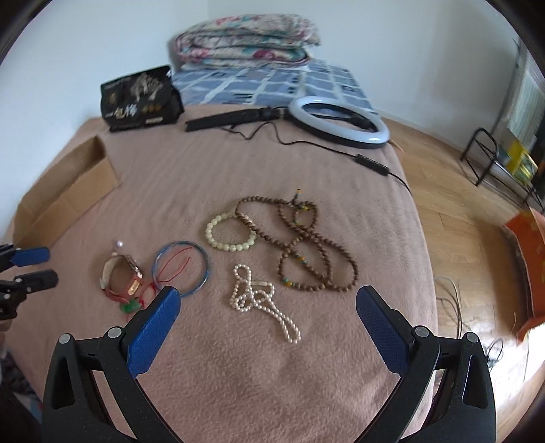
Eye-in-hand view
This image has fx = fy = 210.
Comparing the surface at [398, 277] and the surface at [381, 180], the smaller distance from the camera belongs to the surface at [398, 277].
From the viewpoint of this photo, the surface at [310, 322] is 8 inches away.
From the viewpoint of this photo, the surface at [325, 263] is 9 inches away.
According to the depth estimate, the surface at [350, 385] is 6 inches from the camera.
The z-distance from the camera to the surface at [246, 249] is 9 inches.
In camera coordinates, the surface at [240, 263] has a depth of 9 inches.
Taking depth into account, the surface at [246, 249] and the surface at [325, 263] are 4 inches apart.
